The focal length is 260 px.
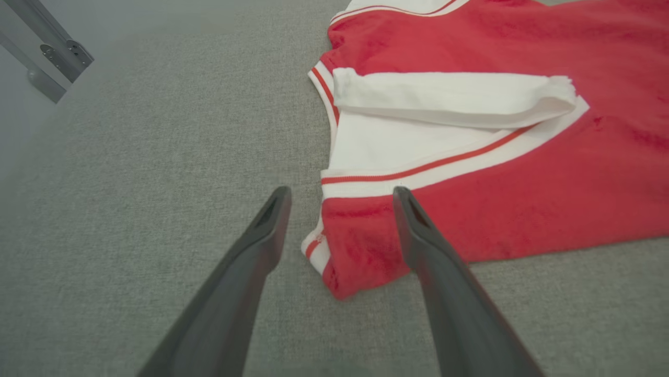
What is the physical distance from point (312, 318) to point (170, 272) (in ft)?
0.265

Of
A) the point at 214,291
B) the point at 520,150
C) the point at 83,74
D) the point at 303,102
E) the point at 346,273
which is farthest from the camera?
the point at 83,74

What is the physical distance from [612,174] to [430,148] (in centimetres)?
9.4

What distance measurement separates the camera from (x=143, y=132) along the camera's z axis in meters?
0.193

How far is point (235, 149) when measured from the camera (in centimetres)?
17.2

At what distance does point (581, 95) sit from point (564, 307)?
139 millimetres

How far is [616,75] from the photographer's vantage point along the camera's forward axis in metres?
0.170

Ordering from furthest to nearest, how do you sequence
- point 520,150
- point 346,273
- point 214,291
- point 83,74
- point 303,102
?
point 83,74
point 303,102
point 520,150
point 346,273
point 214,291

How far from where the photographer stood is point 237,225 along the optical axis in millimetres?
145

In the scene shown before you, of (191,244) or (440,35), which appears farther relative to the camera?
(440,35)

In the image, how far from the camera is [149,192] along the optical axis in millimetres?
163

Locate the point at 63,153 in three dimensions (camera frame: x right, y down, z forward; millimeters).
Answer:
(-219, -21, 197)

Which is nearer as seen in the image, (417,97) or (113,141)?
(417,97)

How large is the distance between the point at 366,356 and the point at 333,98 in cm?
14.2

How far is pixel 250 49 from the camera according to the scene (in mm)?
237

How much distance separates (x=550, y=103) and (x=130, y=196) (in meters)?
0.247

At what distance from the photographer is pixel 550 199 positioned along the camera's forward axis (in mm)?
127

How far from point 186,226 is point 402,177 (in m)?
0.126

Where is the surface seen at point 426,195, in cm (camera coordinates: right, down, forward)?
(4.7, 0.7, 13.0)

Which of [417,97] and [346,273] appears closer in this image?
[346,273]

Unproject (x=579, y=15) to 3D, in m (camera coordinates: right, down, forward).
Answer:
(0.198, -0.133, 0.193)

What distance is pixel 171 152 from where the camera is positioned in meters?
0.179

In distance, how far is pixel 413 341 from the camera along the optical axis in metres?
0.113
